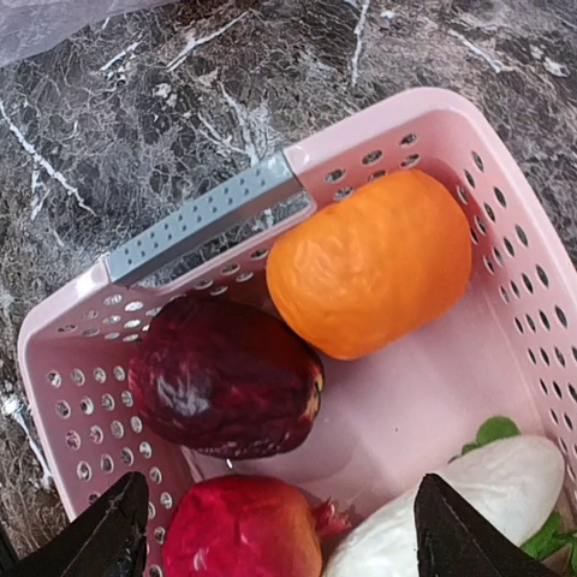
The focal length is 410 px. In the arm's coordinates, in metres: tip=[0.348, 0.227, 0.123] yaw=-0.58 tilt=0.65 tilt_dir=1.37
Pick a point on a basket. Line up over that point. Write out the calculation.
Basket: pixel (521, 351)
Where the gripper would land: (341, 425)
Gap right in the picture ≈ 0.086 m
Gap up in the picture ≈ 0.033 m
Picture right, in the arm's axes = (cos(yaw), sin(yaw)) = (cos(-0.58), sin(-0.58)) = (0.836, -0.548)
Picture up, in the arm's axes = (-sin(yaw), cos(yaw)) = (0.548, 0.836)
Move = gap right × picture right + gap up × picture up = 0.086 × (0.836, -0.548) + 0.033 × (0.548, 0.836) = (0.090, -0.020) m
Goal = tip + move = (0.348, 0.227) + (0.090, -0.020) = (0.438, 0.207) m
Length of the move = √(0.090² + (-0.020)²) = 0.092 m
Lined up before the move (within 0.02 m)? 0.092 ≥ 0.02, so no
